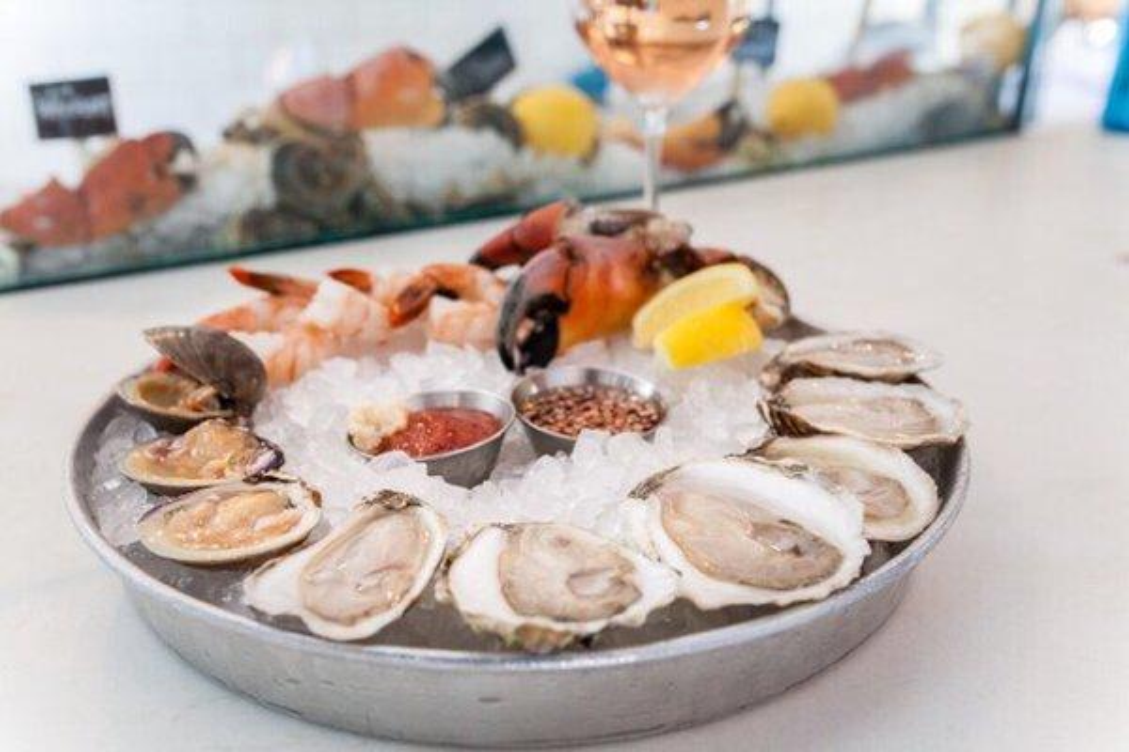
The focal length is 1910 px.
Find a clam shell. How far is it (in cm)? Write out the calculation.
Position in the image: (194, 484)
Edge pixels: (123, 474), (283, 461)
Size in pixels = √((283 − 123)² + (474 − 461)²) = 161 px
True size ≈ 6.0 cm
Depth = focal length × true size / size in pixels = 1910 × 6.0 / 161 = 71.2 cm
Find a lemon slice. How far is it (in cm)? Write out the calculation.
Position in the image: (693, 299)
Edge pixels: (631, 328), (751, 271)
Size in pixels = √((751 − 631)² + (328 − 271)²) = 133 px
True size ≈ 5.9 cm
Depth = focal length × true size / size in pixels = 1910 × 5.9 / 133 = 84.7 cm
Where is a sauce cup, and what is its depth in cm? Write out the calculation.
Position in the image: (467, 455)
Edge pixels: (463, 485), (465, 390)
Size in pixels = √((465 − 463)² + (485 − 390)²) = 95 px
True size ≈ 3.8 cm
Depth = focal length × true size / size in pixels = 1910 × 3.8 / 95 = 76.4 cm
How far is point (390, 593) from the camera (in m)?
0.625
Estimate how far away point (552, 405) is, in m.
0.801
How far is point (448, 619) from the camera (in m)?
0.621
